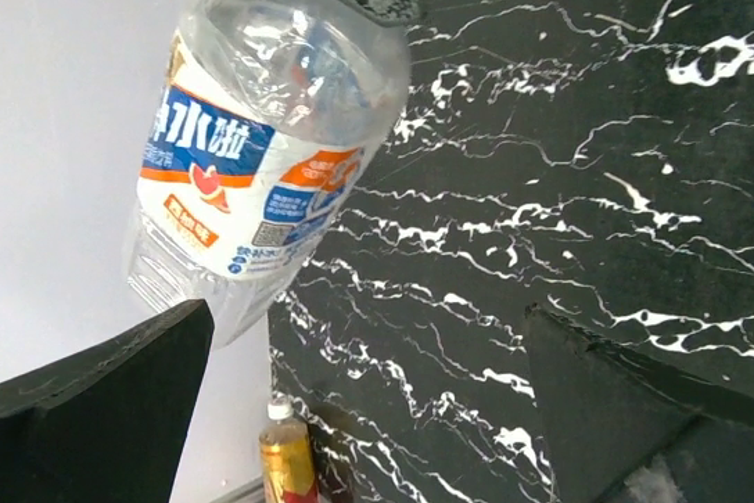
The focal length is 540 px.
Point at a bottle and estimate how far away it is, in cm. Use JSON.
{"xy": [287, 85], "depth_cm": 14.1}
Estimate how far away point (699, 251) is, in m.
0.32
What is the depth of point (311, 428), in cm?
72.6
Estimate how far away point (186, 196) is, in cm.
17.7
